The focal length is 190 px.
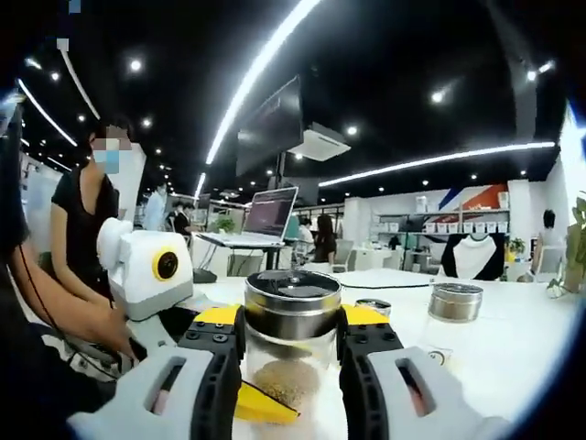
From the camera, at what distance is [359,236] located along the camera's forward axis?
5.732 metres

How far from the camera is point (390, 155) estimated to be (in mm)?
3767

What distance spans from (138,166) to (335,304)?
564.5 centimetres

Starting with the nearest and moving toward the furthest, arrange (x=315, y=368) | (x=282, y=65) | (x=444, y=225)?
(x=315, y=368) < (x=282, y=65) < (x=444, y=225)

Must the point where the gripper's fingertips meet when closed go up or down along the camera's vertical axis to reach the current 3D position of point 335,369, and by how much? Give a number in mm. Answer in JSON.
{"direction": "down", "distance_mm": 123}

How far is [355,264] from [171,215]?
146.59 inches

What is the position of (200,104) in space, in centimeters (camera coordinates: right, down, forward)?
(-155.2, -197.8, 264.2)

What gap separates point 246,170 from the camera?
1.019 metres

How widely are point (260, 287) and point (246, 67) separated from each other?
9.020 feet

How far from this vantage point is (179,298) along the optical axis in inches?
5.50

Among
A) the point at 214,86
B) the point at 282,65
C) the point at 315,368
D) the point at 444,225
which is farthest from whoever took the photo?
the point at 444,225

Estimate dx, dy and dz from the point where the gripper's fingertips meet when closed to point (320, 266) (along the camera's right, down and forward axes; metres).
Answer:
(0.338, 0.506, 2.150)

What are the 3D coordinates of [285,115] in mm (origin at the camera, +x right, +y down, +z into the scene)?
(-24, -430, 721)

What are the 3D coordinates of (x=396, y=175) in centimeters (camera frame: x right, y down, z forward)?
(298.4, -124.9, 477.9)

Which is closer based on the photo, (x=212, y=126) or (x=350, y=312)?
(x=350, y=312)

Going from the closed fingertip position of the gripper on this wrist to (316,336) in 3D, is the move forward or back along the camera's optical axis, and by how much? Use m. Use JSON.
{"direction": "back", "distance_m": 0.044}

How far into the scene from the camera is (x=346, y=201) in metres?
6.119

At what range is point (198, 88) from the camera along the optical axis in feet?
7.276

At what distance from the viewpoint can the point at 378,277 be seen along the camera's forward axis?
0.811m

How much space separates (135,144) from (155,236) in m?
5.297

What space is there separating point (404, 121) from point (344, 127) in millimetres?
1110

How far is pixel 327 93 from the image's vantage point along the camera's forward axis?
2.357m

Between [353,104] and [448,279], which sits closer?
[448,279]

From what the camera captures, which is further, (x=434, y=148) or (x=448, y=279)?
(x=434, y=148)

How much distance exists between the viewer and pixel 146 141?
3694mm

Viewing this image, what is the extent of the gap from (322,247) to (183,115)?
3.413 meters

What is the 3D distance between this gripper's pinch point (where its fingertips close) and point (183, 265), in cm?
10.6
